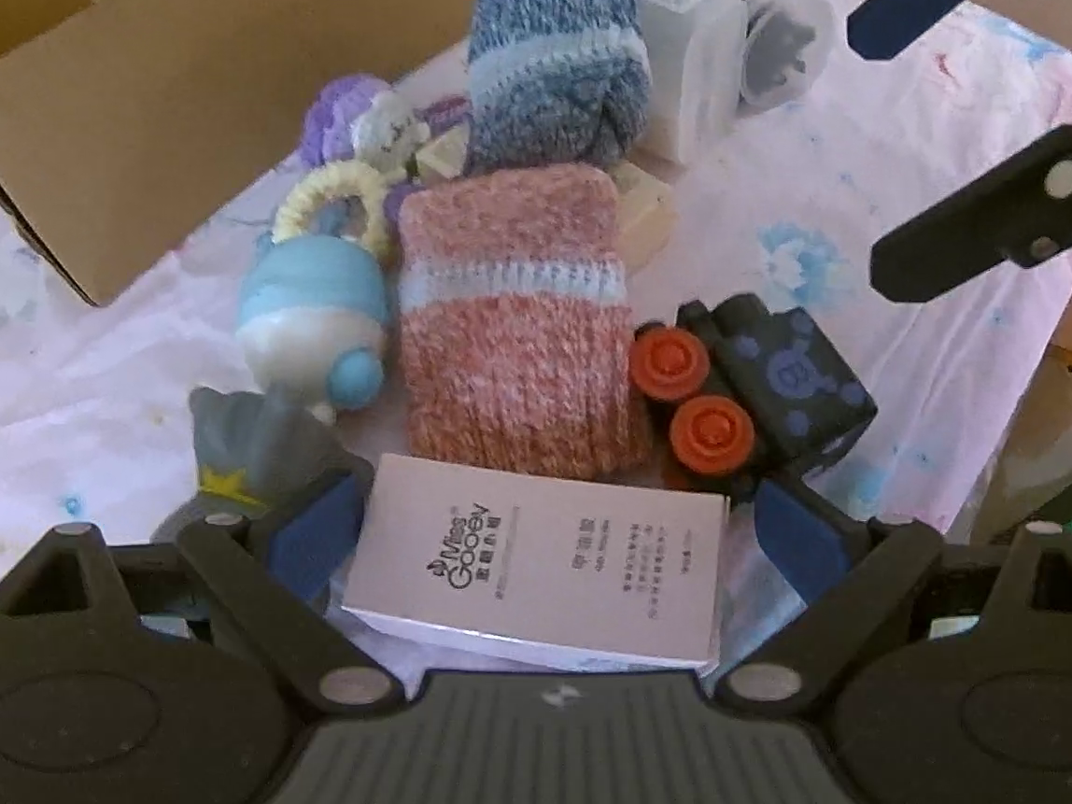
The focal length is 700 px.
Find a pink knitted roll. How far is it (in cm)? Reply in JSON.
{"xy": [518, 330], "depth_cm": 16.3}
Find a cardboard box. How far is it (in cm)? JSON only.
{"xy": [145, 51], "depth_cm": 18.9}
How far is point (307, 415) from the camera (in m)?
0.15
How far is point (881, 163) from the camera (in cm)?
24.0
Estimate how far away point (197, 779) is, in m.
0.04
